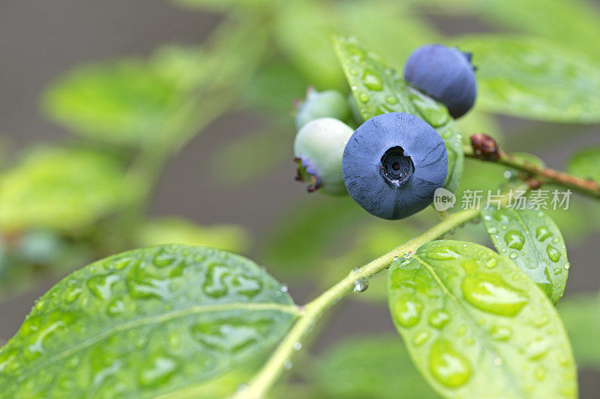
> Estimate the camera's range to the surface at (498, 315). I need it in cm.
10.1
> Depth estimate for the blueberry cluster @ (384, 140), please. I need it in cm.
11.2
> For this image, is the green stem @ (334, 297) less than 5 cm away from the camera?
No.
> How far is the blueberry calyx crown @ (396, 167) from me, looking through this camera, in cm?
11.5
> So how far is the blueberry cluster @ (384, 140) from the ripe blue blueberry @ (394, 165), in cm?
0.5
